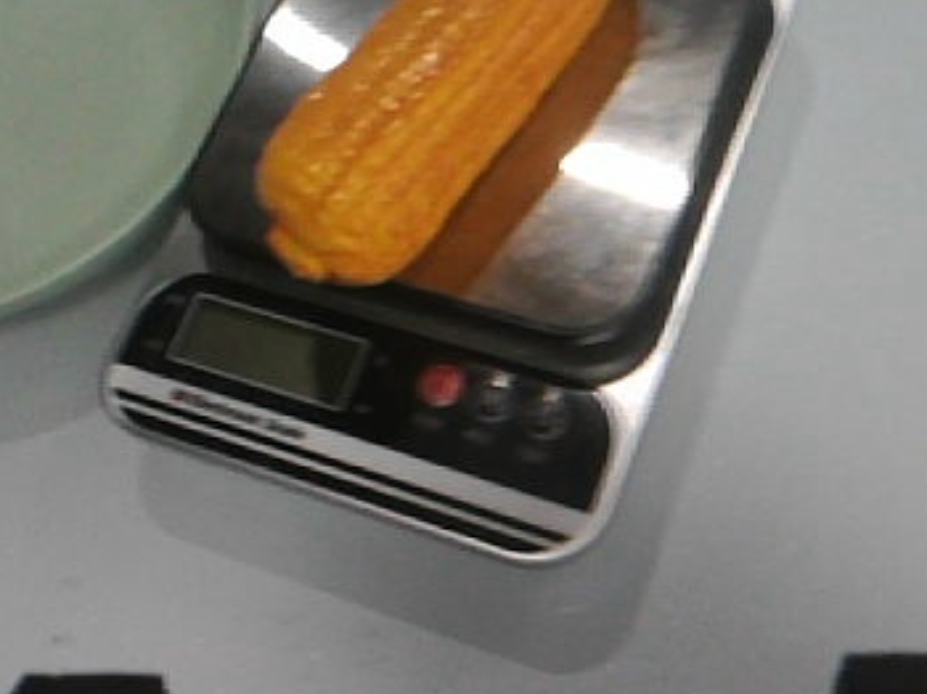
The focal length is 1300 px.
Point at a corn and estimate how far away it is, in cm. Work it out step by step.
Location: (377, 154)
Endpoints: (385, 17), (516, 129)
Size in pixels = sqrt((516 - 385)**2 + (129 - 17)**2) = 172 px
True size ~ 4.3 cm
Distance from the camera = focal length * true size / size in pixels = 1300 * 4.3 / 172 = 32.5 cm
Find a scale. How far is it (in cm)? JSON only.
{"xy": [464, 401], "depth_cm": 33.5}
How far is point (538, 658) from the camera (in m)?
0.331
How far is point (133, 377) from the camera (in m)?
0.360
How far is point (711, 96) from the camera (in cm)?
34.4
